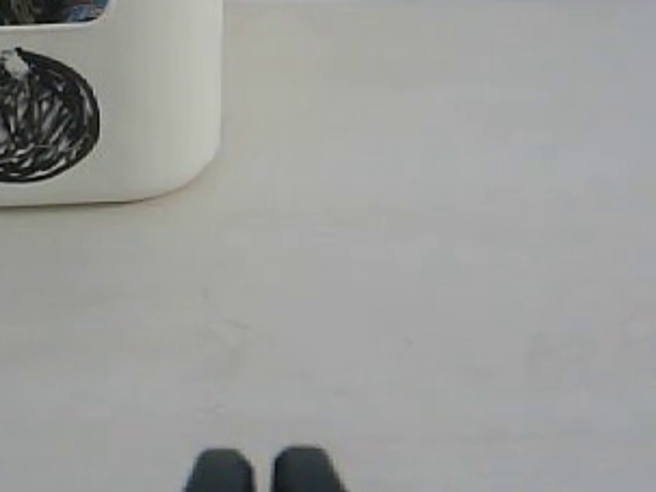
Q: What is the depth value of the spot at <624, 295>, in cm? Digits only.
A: 43.5
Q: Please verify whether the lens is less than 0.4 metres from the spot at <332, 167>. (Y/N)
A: N
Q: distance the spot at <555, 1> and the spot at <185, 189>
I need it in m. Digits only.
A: 0.304
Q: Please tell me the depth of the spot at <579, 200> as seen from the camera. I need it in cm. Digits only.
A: 49.1
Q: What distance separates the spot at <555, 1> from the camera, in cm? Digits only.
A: 67.6
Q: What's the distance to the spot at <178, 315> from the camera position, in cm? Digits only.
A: 42.1
